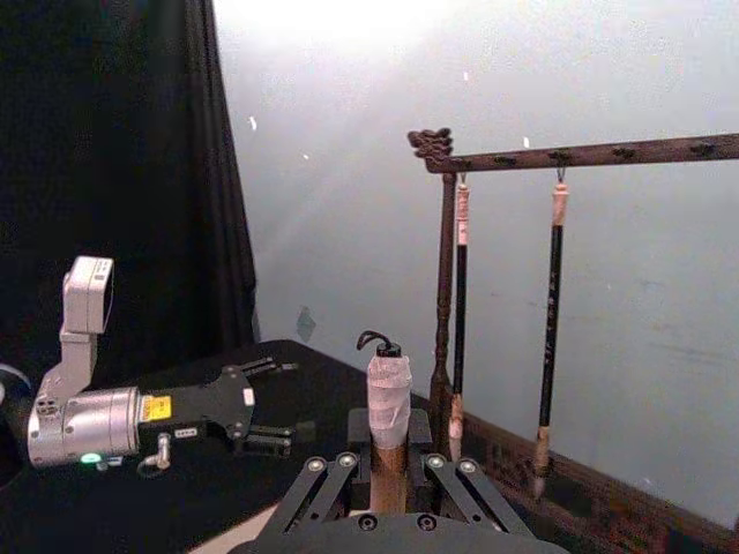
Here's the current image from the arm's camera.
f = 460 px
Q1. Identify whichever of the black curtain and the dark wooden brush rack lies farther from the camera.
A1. the black curtain

